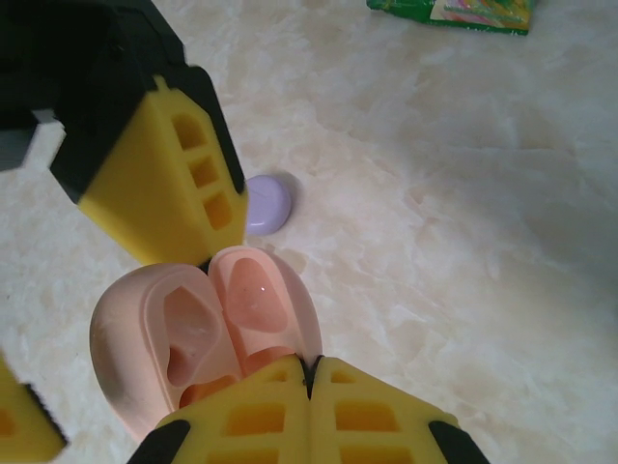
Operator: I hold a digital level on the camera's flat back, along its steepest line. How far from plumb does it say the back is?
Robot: 60°
